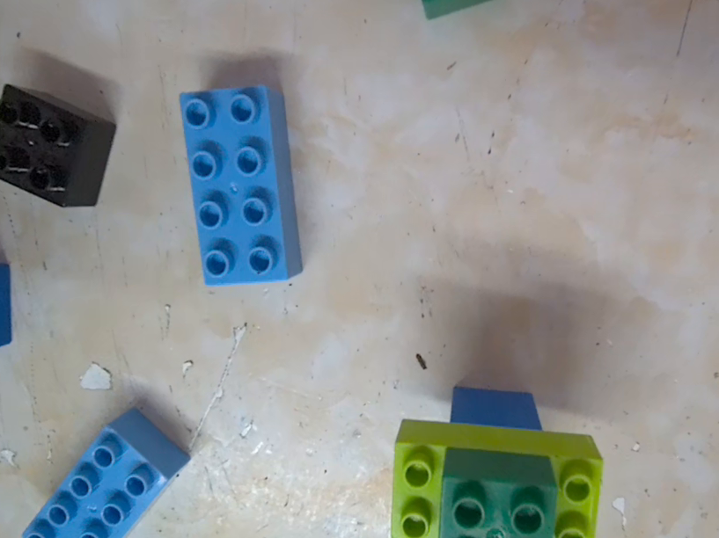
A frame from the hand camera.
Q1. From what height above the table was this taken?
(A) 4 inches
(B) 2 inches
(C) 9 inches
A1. (C) 9 inches

